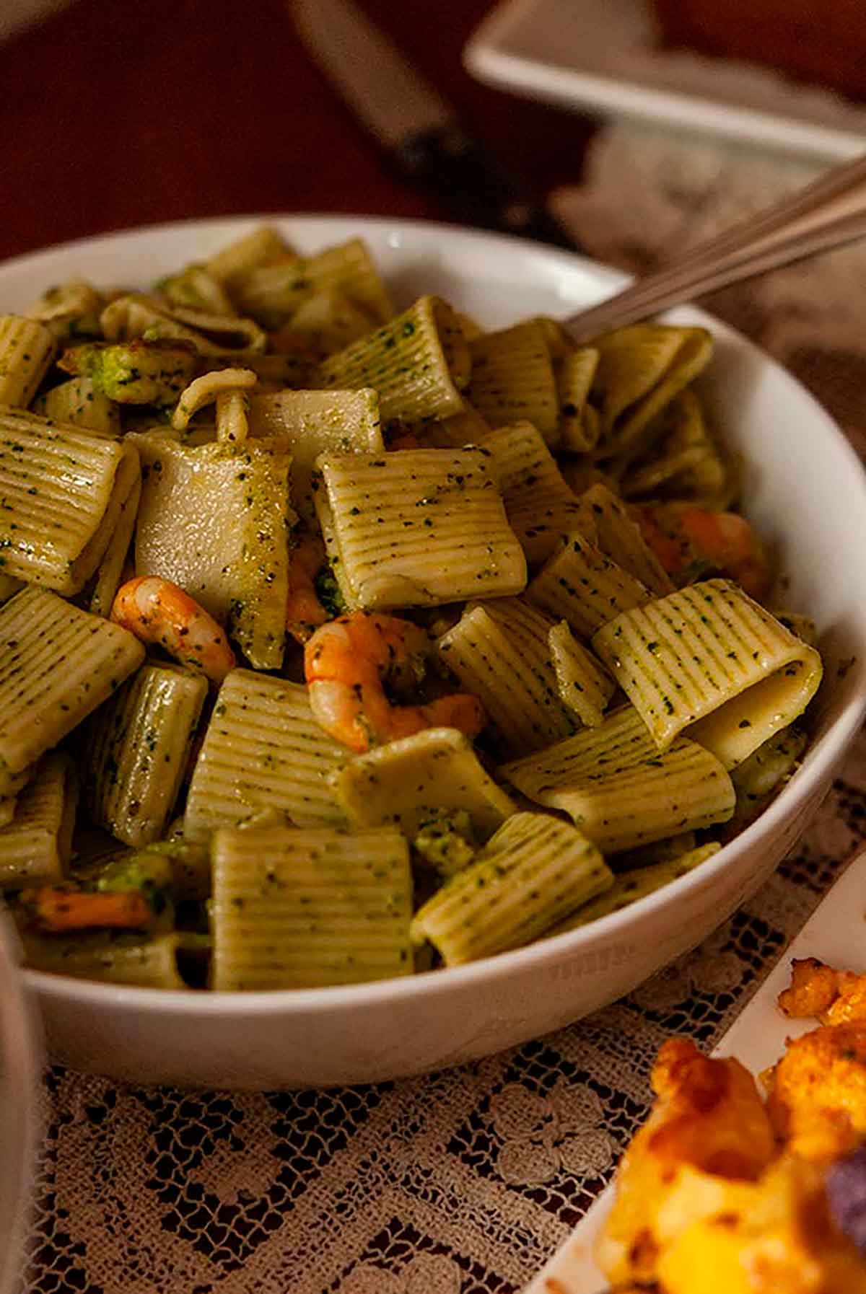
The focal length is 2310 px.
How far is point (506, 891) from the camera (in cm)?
41.4
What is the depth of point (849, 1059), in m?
0.396
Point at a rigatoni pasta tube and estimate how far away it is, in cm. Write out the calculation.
Location: (213, 544)
Edge pixels: (167, 435), (273, 668)
Span in pixels = sqrt((273 - 167)^2 + (668 - 435)^2) = 256 px
Physical span ≈ 5.1 cm
Depth = focal length * physical span / span in pixels = 2310 * 5.1 / 256 = 46.0 cm
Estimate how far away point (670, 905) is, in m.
0.411
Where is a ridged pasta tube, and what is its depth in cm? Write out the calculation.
Location: (627, 785)
Edge pixels: (500, 769), (733, 798)
Span in pixels = sqrt((733 - 500)^2 + (798 - 769)^2) = 235 px
Physical span ≈ 4.5 cm
Depth = focal length * physical span / span in pixels = 2310 * 4.5 / 235 = 44.2 cm
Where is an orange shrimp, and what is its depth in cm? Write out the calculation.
Location: (365, 677)
Edge pixels: (306, 646), (479, 731)
Span in pixels = sqrt((479 - 306)^2 + (731 - 646)^2) = 193 px
Physical span ≈ 3.7 cm
Depth = focal length * physical span / span in pixels = 2310 * 3.7 / 193 = 44.3 cm
